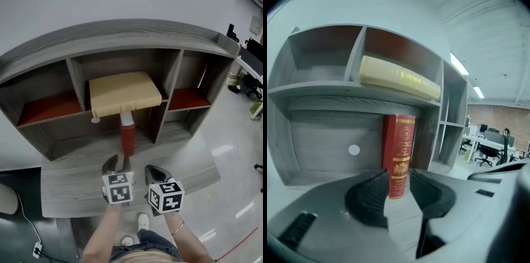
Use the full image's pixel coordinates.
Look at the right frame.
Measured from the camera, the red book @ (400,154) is 18.4 centimeters away.
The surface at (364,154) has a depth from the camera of 32.7 centimeters.
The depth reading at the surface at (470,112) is 329.2 centimeters.
